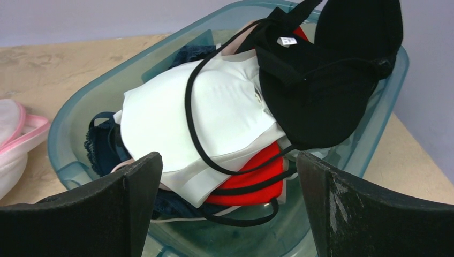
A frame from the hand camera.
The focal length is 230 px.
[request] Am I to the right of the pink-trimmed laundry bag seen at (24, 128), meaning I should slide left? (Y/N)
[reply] Y
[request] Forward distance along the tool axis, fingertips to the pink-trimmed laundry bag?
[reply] 9.0 cm
